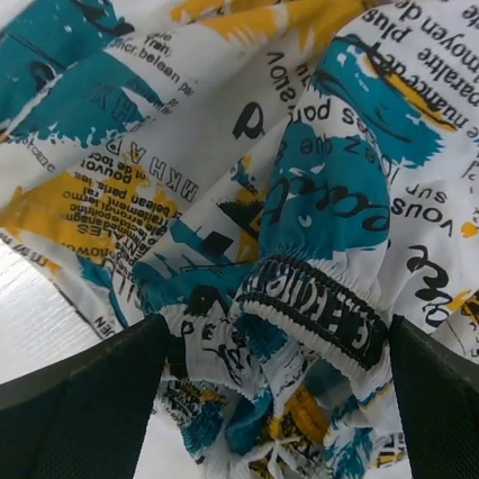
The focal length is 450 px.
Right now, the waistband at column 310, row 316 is 0.023 m from the gripper tips.
